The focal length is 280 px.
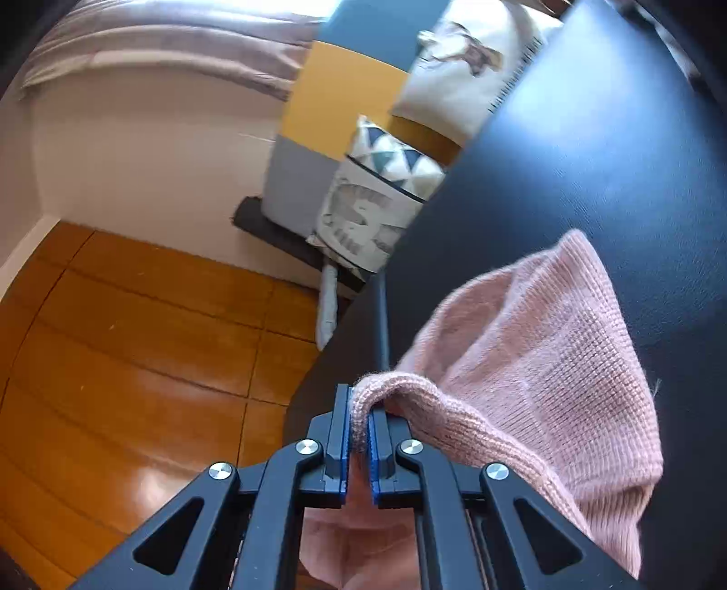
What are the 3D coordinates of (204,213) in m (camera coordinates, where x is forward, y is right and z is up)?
(1.248, -0.810, 0.567)

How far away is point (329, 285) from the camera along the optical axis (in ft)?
3.289

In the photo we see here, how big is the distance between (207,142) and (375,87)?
82.0 centimetres

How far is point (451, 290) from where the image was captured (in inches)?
11.16

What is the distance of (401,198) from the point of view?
2.427ft

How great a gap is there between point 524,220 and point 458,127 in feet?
1.707

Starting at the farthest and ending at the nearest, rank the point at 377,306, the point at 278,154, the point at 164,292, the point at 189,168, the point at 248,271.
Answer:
the point at 248,271, the point at 164,292, the point at 189,168, the point at 278,154, the point at 377,306

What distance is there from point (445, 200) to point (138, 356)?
4.527 ft

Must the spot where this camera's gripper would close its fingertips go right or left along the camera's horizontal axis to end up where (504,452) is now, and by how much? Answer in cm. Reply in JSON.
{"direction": "right", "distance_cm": 6.1}

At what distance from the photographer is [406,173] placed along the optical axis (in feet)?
2.275

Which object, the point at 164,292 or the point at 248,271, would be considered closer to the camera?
the point at 164,292

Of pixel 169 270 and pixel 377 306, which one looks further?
pixel 169 270

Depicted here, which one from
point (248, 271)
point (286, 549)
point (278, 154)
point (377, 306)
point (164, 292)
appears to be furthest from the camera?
point (248, 271)

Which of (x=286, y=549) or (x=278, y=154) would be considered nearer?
(x=286, y=549)

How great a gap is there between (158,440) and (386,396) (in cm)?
123.5

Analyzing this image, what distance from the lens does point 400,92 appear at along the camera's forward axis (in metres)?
0.574

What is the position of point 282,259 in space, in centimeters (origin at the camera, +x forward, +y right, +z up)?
(150.7, -41.9, 33.9)

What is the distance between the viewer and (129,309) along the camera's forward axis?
3.639 ft

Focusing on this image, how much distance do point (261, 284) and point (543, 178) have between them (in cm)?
155.1

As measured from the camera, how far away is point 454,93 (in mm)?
475

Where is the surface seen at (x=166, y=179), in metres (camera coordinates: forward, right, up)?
(1.061, -0.987, 0.728)

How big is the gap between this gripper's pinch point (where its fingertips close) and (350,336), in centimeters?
42.6

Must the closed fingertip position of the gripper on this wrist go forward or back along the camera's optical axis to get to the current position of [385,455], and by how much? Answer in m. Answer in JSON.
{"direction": "back", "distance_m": 0.055}

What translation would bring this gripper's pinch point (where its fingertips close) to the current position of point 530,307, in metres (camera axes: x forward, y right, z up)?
(0.038, 0.119, 0.045)

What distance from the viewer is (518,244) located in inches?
8.01

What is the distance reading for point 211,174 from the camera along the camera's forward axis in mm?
1086

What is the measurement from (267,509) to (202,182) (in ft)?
4.880
